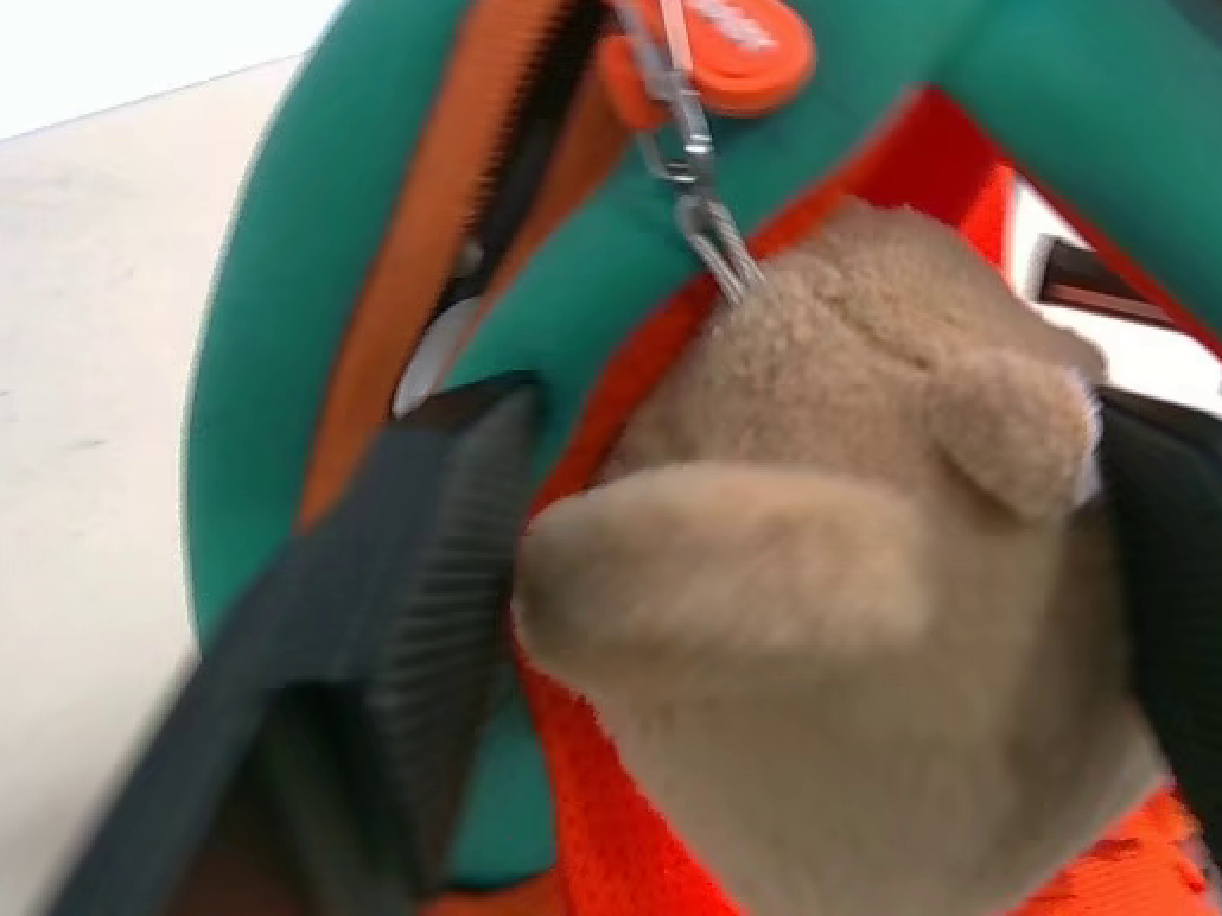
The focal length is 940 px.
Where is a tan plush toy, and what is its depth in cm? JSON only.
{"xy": [862, 561], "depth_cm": 7.8}
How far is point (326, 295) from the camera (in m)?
0.13
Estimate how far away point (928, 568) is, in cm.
8.1
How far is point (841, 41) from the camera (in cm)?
9.6
